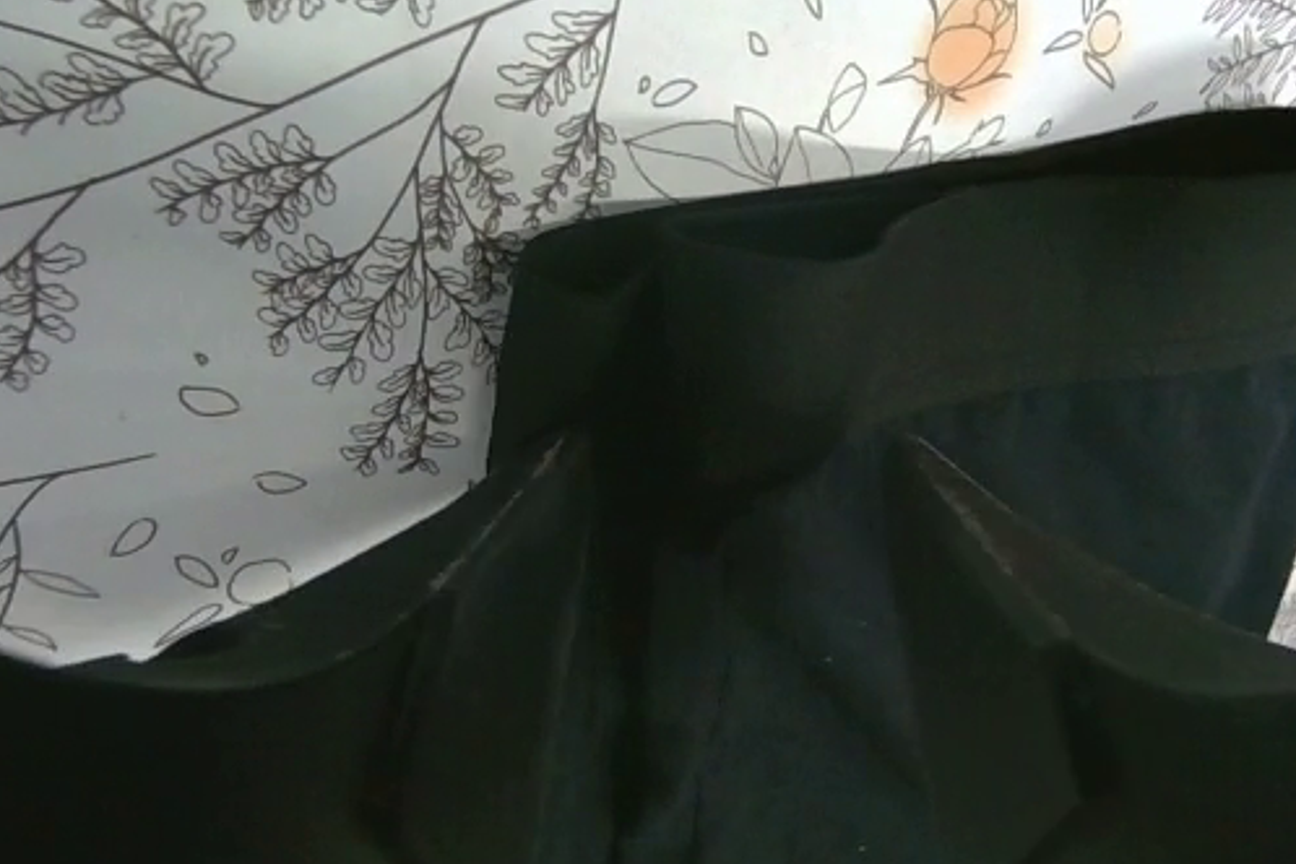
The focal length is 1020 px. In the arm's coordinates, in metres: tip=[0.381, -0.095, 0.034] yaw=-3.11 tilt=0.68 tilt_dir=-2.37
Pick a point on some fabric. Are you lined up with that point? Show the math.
Fabric: at (602, 706)
Spot straight below the gripper: (732, 455)
Error right in the picture ~ -0.020 m
Error up in the picture ~ -0.046 m
Picture right, in the arm's axes = (cos(yaw), sin(yaw)) = (cos(-3.11), sin(-3.11)) = (-1.000, -0.032)
Picture up, in the arm's axes = (-sin(yaw), cos(yaw)) = (0.032, -1.000)
Move = error right * picture right + error up * picture up = -0.020 * (-1.000, -0.032) + (-0.046) * (0.032, -1.000) = (0.019, 0.047) m
New position = tip + move = (0.381, -0.095) + (0.019, 0.047) = (0.400, -0.048) m
Distance to move = sqrt(0.019**2 + 0.047**2) = 0.051 m
Lined up (within 0.02 m)? 0.051 >= 0.02, so no
